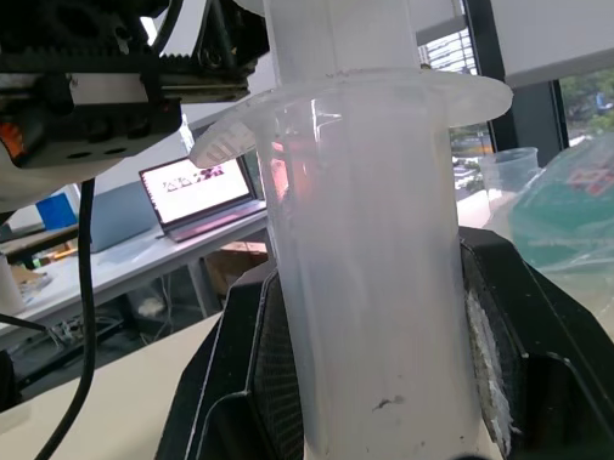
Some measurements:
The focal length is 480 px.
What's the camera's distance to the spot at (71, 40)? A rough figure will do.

I'd say 5 inches.

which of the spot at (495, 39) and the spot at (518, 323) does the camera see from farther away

The spot at (495, 39) is farther.

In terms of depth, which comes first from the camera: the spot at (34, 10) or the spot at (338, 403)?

The spot at (338, 403) is nearer.

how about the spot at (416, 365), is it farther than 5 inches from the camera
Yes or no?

no

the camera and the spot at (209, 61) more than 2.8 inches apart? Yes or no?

yes

